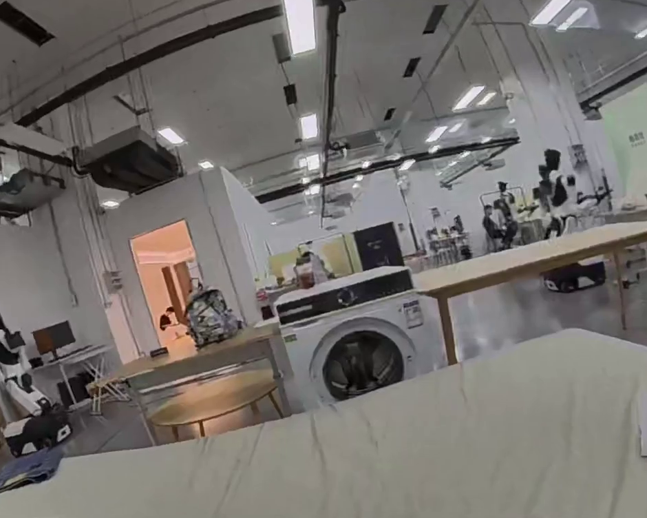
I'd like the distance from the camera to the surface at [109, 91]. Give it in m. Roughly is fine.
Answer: 6.4 meters
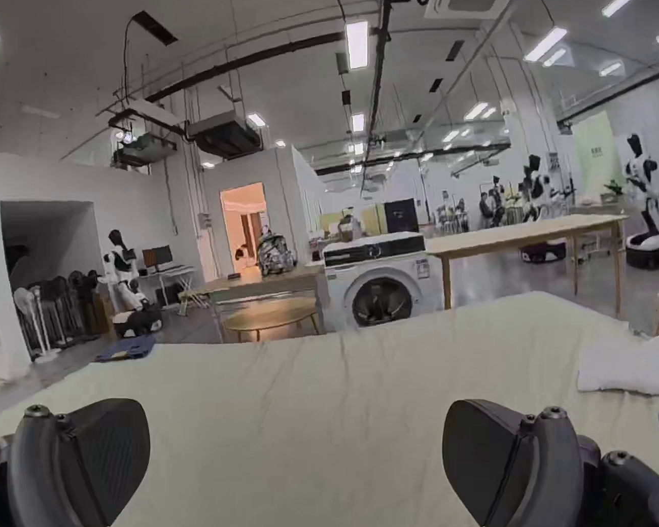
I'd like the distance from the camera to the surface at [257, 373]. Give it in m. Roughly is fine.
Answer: 0.8 meters
